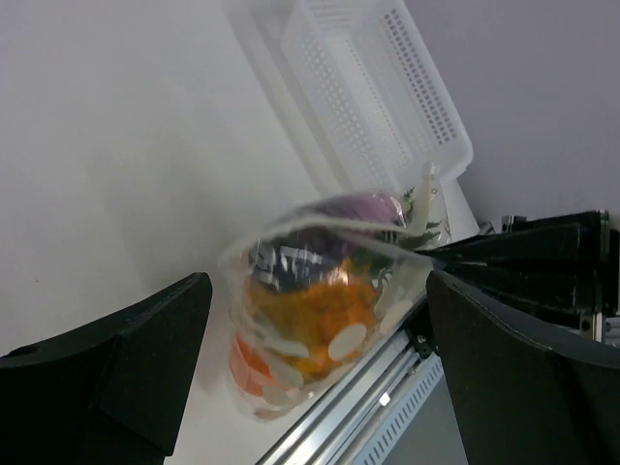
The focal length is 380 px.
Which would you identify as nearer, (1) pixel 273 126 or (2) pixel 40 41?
(2) pixel 40 41

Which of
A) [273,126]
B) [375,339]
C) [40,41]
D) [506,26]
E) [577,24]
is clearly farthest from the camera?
[506,26]

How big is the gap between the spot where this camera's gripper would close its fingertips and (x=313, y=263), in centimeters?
7.2

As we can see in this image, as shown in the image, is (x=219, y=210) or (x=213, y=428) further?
(x=219, y=210)

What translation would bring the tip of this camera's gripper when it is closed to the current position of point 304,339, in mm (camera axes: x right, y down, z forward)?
(-7, 45, 80)

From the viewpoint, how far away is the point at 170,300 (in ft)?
0.366

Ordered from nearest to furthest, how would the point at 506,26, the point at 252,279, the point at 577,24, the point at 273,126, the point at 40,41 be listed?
the point at 252,279, the point at 40,41, the point at 273,126, the point at 577,24, the point at 506,26

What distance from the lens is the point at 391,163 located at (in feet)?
2.260

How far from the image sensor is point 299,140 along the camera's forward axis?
0.559 m

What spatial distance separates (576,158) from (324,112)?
19.54 inches

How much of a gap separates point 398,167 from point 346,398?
0.411 meters

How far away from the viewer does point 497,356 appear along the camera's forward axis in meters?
0.091

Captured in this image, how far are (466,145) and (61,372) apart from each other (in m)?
0.701

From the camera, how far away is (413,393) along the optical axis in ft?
1.879

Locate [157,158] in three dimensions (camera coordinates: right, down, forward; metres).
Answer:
(-0.176, -0.083, 0.420)

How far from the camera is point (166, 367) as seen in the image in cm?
10.8

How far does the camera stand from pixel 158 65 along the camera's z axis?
1.469 feet

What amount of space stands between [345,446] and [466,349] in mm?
437

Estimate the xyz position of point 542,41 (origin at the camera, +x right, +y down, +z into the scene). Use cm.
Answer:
(40.2, -34.0, 66.3)

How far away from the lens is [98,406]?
7.6 cm

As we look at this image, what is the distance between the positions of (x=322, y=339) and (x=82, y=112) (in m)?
0.341

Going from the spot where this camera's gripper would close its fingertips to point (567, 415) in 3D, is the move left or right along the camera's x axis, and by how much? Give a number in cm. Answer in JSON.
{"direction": "right", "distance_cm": 4.3}

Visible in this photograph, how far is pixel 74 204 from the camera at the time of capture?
0.358 m

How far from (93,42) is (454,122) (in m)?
0.555

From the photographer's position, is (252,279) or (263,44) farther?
(263,44)

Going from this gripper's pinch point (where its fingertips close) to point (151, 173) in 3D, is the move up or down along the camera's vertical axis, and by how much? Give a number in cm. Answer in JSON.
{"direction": "up", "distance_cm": 8.4}

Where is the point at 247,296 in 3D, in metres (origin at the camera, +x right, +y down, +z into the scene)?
(-0.040, 0.037, 0.222)
